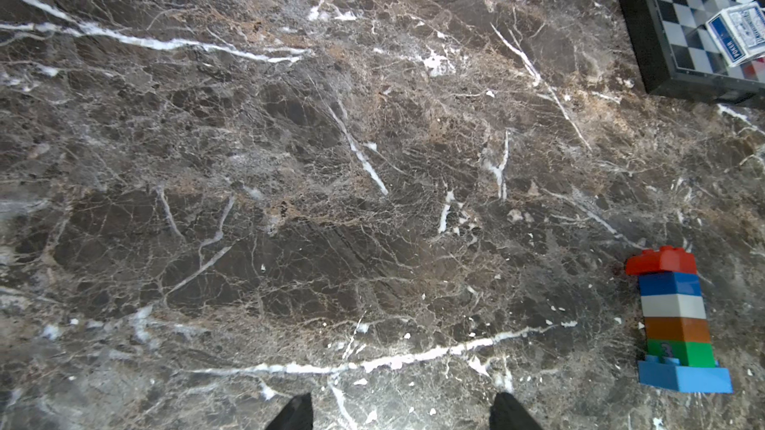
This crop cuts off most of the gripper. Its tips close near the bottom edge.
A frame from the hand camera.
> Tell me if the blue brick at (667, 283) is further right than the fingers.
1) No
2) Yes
2) Yes
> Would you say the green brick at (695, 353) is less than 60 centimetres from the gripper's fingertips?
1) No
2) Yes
2) Yes
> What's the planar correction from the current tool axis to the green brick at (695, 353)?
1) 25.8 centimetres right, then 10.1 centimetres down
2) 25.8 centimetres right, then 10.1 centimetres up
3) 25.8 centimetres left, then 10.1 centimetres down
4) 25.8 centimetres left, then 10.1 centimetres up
1) 25.8 centimetres right, then 10.1 centimetres down
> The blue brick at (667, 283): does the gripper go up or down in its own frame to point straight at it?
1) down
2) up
1) down
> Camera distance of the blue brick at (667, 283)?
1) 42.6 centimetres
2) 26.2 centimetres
2) 26.2 centimetres
